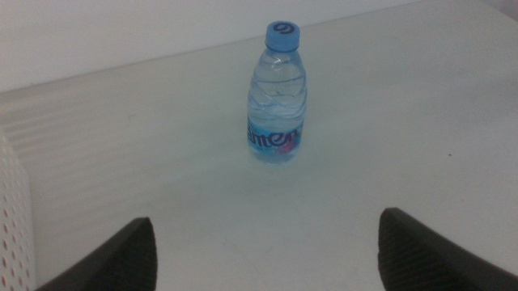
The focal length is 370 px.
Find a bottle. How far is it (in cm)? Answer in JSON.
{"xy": [276, 96], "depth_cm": 36.9}
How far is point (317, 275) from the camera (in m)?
0.350
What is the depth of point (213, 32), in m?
0.598
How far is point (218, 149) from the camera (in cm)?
46.4
